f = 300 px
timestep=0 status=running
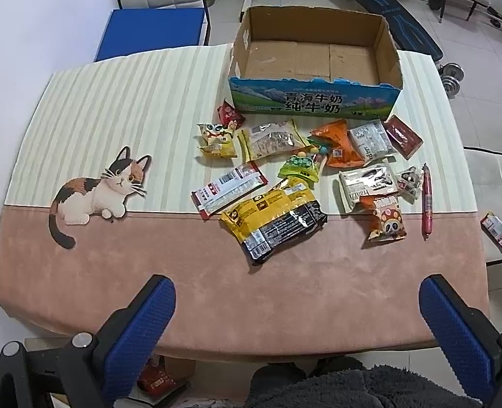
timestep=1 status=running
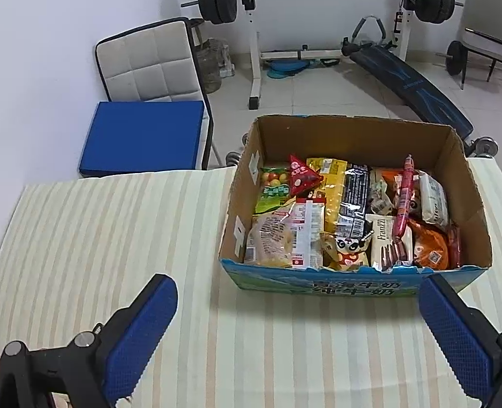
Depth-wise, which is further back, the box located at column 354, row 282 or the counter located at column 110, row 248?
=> the counter
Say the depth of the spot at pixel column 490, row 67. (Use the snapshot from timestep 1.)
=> 59.0 inches
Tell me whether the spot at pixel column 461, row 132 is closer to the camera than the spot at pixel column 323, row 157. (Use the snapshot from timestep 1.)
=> no
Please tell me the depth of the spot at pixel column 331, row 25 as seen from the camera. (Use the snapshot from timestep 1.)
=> 65.1 inches
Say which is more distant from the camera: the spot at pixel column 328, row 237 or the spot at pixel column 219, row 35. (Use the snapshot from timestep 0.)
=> the spot at pixel column 219, row 35
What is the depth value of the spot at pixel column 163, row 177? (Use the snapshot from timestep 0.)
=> 22.1 inches
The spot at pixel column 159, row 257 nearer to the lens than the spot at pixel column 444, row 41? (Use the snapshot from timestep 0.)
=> yes
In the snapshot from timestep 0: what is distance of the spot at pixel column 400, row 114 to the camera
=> 22.0 inches
